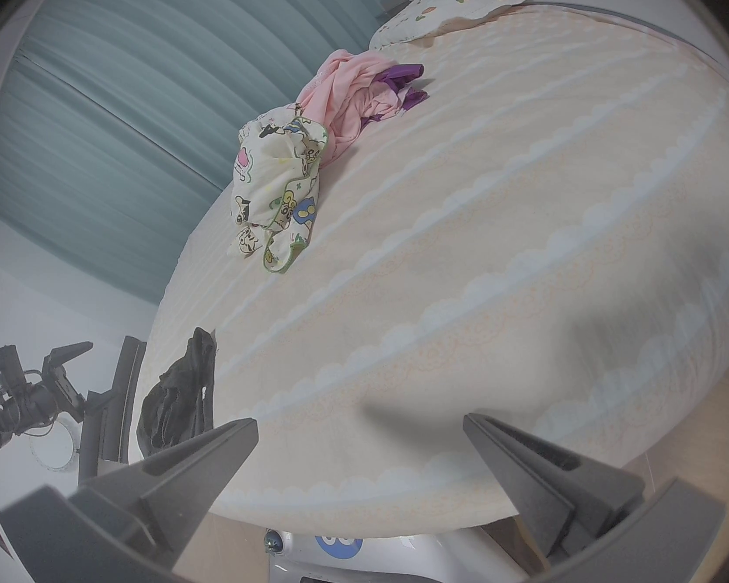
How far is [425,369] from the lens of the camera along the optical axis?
119 millimetres

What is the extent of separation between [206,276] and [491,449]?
60.4 centimetres

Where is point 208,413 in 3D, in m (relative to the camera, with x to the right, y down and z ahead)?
(-0.193, 0.148, 0.219)

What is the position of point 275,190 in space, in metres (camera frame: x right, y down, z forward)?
(-0.101, -0.118, 0.240)

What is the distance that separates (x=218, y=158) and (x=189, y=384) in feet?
5.28

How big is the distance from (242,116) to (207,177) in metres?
0.50

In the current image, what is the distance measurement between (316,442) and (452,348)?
0.360 ft

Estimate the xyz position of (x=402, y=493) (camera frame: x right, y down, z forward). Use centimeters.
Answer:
(2.1, 10.5, 9.1)

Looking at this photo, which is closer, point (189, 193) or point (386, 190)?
point (386, 190)

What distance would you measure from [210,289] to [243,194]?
27.9cm

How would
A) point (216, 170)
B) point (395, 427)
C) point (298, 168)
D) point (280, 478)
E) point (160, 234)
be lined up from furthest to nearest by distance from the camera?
point (160, 234)
point (216, 170)
point (298, 168)
point (280, 478)
point (395, 427)

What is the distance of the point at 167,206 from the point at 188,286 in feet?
4.55

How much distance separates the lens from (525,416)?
3.19 inches

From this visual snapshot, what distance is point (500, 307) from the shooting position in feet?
0.36

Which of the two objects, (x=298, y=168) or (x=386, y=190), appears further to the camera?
(x=298, y=168)

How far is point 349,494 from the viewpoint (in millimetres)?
104

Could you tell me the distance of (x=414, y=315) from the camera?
13.9 centimetres

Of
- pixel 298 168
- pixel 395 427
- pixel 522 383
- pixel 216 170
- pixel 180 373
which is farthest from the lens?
pixel 216 170

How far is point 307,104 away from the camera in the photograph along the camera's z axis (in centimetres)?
29.4

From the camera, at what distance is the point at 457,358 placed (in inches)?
4.43

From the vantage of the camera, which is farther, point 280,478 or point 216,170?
point 216,170

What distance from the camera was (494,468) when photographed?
6.1cm

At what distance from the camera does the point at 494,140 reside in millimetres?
165
